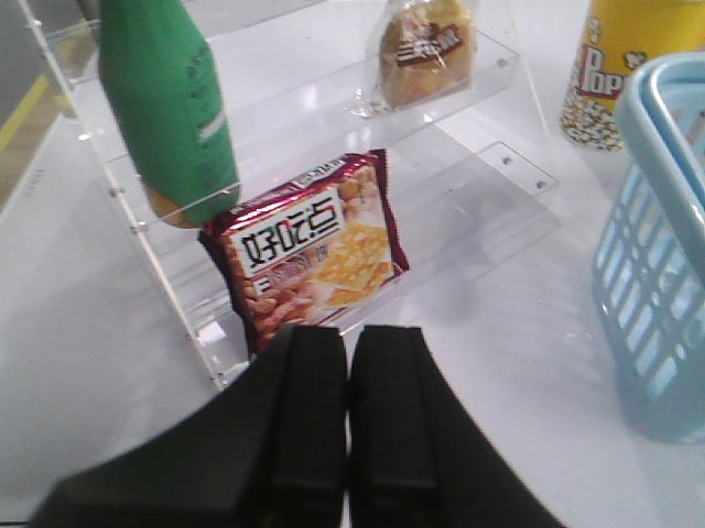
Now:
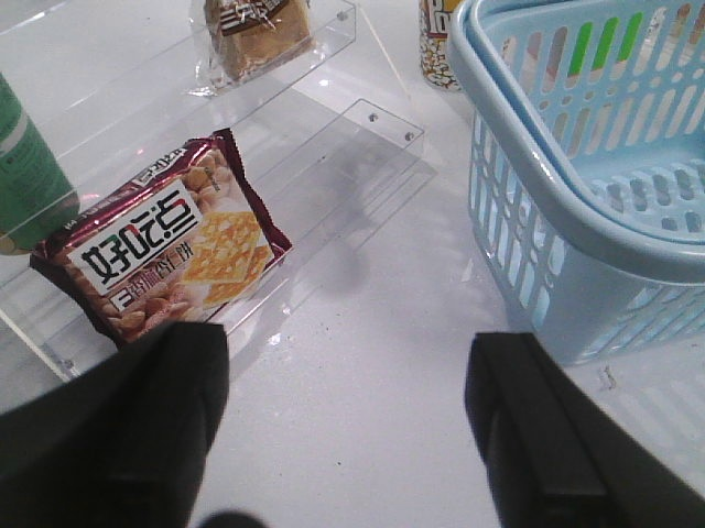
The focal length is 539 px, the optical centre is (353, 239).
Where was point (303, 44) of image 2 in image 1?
[462, 84]
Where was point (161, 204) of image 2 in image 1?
[315, 206]
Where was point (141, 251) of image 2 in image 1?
[288, 245]
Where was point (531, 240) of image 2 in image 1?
[668, 308]
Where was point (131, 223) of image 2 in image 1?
[287, 219]
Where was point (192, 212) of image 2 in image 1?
[337, 219]
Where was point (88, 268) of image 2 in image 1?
[243, 252]
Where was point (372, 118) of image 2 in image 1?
[506, 161]
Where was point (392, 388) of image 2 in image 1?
[489, 426]
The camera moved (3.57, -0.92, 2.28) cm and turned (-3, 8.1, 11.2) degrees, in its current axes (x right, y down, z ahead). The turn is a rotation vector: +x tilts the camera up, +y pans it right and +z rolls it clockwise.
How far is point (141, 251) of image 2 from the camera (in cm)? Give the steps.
Same point in image 1: (288, 245)
Lens distortion: small
With the camera's turn undone = (288, 245) rotated by (3, -8.1, -11.2) degrees = (209, 237)
Parallax in x = 209 − 141 = 68 px
Pixels from centre = 209 − 353 = -144 px
Depth = (focal length × move right − pixels from centre × move ahead) / parallax = (539 × 3.57 − (-144) × 2.28) / 68 = (1924.23 − (-328.32)) / 68 = 2252.55 / 68 = 33.1 cm
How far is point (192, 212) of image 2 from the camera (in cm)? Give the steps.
Same point in image 1: (337, 219)
Lens distortion: small
With the camera's turn undone = (337, 219) rotated by (3, -8.1, -11.2) degrees = (254, 201)
Parallax in x = 254 − 192 = 62 px
Pixels from centre = 254 − 353 = -99 px
Depth = (focal length × move right − pixels from centre × move ahead) / parallax = (539 × 3.57 − (-99) × 2.28) / 62 = (1924.23 − (-225.72)) / 62 = 2149.95 / 62 = 34.7 cm
